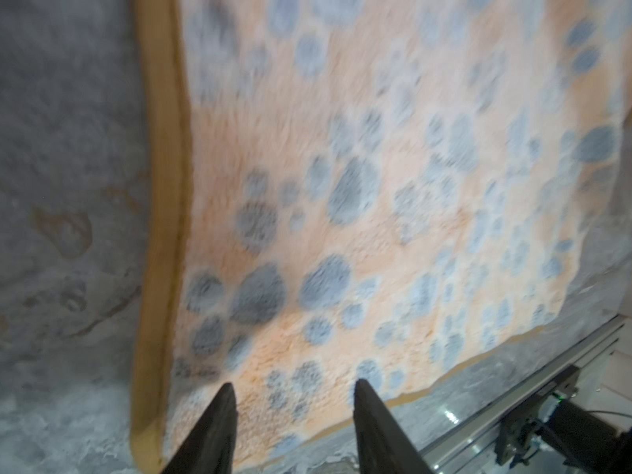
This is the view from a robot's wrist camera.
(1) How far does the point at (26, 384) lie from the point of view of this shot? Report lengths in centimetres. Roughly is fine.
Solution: 8 centimetres
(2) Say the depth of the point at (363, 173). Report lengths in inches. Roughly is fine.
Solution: 4 inches
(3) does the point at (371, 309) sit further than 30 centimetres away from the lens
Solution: No
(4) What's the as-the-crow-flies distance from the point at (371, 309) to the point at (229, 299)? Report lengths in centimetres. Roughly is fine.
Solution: 8 centimetres
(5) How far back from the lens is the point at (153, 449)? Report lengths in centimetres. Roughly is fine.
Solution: 10 centimetres
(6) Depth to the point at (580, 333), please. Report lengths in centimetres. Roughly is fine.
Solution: 41 centimetres
